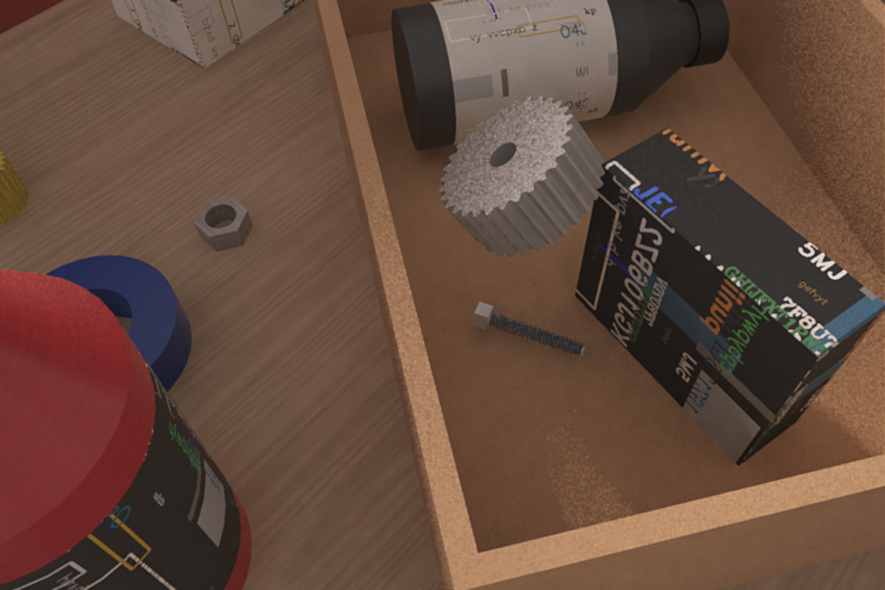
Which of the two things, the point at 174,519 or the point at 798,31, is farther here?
the point at 798,31

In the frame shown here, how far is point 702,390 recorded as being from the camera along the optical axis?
0.25 metres

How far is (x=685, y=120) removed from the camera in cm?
35.3

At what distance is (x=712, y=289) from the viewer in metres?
0.22

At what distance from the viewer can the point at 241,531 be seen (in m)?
0.24

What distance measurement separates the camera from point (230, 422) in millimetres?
276

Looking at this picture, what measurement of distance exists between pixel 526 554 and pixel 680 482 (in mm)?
102

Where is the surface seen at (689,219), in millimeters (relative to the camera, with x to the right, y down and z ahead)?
(72, -22, 225)

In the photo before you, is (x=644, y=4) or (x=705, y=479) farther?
(x=644, y=4)

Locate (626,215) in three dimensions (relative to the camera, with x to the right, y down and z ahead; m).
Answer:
(0.057, -0.025, 0.241)

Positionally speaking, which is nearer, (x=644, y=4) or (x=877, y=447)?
(x=877, y=447)

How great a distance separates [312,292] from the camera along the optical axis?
30.7 cm

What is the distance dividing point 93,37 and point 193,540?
1.009 feet

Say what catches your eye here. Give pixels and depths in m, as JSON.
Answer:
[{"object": "bolt", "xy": [523, 329], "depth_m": 0.283}, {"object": "gear", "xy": [527, 182], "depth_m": 0.221}]

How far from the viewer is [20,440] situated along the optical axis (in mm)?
140

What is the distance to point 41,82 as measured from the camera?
0.38 meters

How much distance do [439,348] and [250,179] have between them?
12.3cm

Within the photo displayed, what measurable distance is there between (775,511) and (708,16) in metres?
0.23
